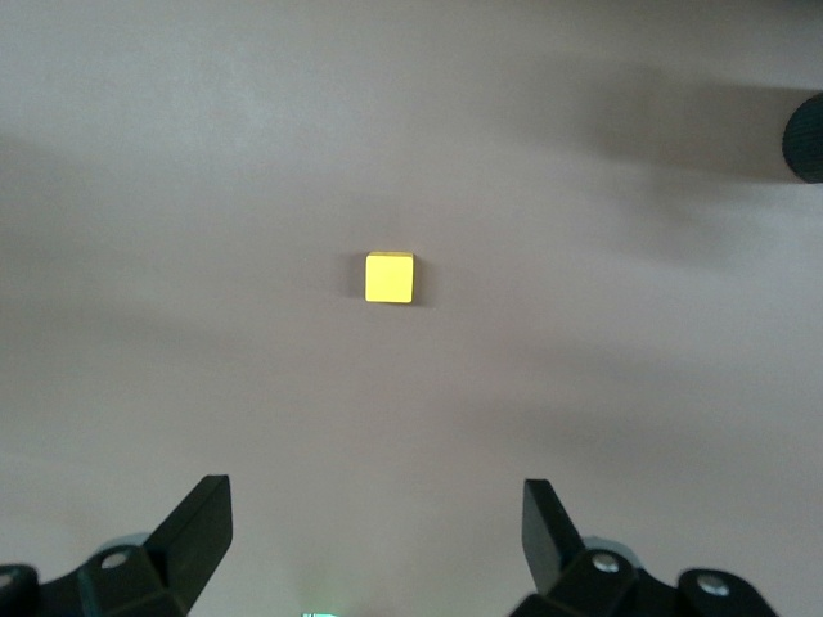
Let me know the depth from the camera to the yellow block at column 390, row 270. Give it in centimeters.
Roughly 52.8 centimeters

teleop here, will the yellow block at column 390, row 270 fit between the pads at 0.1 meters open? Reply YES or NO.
YES

